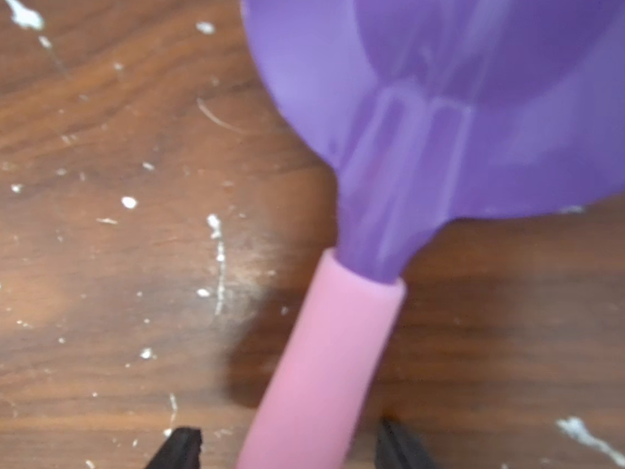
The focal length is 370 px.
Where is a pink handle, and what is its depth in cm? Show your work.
Pixel: (294, 452)
Endpoints: (260, 406), (350, 440)
Span in the image = √((350 − 260)² + (440 − 406)²) = 96 px
True span ≈ 2.1 cm
Depth = focal length × true span / span in the image = 370 × 2.1 / 96 = 8.1 cm
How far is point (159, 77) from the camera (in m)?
0.089
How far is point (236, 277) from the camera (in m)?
0.098
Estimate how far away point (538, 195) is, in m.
0.068
